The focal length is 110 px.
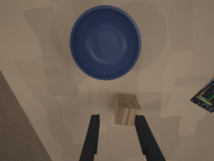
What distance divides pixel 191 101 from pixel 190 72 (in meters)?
0.06

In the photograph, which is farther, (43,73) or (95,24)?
(43,73)

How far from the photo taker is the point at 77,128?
9.09 inches

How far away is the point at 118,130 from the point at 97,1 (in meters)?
0.23

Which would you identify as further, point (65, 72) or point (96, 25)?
point (65, 72)

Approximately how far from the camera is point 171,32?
147 mm

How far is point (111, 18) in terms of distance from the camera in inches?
5.20

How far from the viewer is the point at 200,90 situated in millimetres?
180

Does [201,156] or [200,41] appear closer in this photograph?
[200,41]

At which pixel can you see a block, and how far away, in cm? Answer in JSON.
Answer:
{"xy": [126, 109], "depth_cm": 15.3}

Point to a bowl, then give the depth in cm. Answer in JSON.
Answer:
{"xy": [105, 42], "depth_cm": 15.2}

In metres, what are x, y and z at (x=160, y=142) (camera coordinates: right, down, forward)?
(0.118, 0.138, 0.236)

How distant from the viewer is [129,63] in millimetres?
147

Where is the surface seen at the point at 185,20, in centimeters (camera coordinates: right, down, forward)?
(10.4, -7.8, 14.0)

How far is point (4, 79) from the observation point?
1196 mm

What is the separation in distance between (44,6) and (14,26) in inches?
2.17

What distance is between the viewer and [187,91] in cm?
18.2

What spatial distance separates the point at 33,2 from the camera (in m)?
0.14

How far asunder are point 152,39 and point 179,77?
7.8cm
